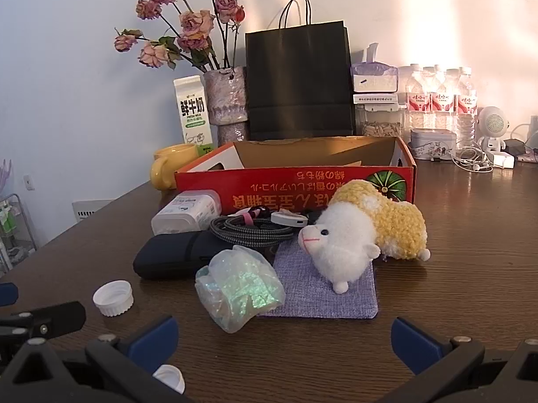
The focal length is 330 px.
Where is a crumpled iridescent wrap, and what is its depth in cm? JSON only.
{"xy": [239, 287], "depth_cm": 22.2}
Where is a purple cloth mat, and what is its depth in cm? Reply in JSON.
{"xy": [329, 293], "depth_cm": 27.2}
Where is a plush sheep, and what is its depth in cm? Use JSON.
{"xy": [355, 240], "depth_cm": 25.7}
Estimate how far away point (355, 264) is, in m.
0.252
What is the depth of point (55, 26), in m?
0.875
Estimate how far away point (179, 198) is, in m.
0.419
